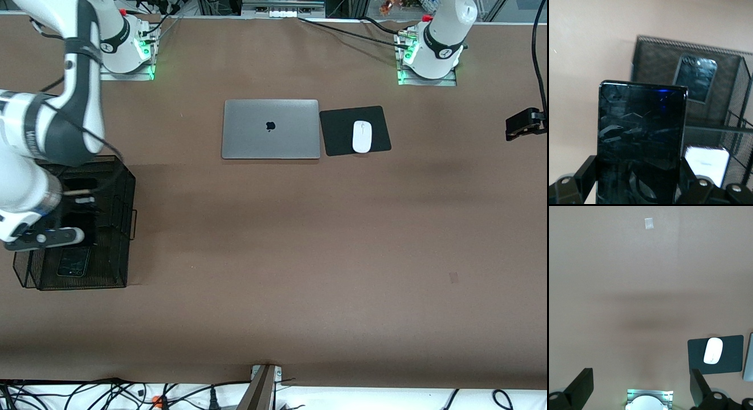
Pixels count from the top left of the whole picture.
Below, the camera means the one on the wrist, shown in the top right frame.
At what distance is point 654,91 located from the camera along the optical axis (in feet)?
0.415

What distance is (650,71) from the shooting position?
385mm

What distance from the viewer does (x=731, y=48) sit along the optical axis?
15.16 inches

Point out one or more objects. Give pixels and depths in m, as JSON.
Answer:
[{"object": "long black phone", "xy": [640, 140], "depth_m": 0.132}]

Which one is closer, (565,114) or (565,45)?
(565,45)

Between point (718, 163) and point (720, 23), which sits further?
point (720, 23)

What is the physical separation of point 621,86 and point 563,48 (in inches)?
12.24

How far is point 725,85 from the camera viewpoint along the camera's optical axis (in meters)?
0.402

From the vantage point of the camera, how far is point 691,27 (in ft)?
1.207

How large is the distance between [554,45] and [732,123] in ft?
1.471

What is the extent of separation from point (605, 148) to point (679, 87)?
78 millimetres

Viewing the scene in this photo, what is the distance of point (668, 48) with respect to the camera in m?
0.375

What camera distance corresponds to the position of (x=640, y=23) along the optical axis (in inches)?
14.19

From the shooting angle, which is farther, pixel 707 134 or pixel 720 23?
pixel 707 134

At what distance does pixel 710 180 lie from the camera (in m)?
0.291

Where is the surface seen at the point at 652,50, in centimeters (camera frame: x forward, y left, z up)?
(37.4, -0.3, 11.7)

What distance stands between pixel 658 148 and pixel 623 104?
0.045 metres

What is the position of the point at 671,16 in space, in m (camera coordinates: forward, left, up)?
(0.360, -0.044, 0.187)
